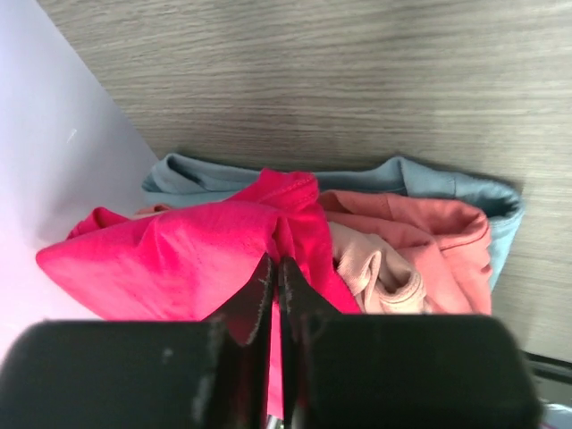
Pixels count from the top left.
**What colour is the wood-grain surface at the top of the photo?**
Greyish brown

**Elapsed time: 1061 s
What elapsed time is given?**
1061 s

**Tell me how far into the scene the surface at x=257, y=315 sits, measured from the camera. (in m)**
Relative to the camera, the surface at x=257, y=315 sits at a depth of 0.083 m.

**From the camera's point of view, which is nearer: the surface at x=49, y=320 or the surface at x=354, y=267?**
Of the surface at x=49, y=320 and the surface at x=354, y=267, the one in front from the camera's view is the surface at x=354, y=267.

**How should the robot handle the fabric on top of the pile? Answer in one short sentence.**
Pinch a raised fold gently and lift it slowly so the pieces underneath don't get dragged along.

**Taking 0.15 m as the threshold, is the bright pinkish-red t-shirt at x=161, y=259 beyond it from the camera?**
yes

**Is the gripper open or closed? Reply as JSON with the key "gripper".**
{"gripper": "closed"}

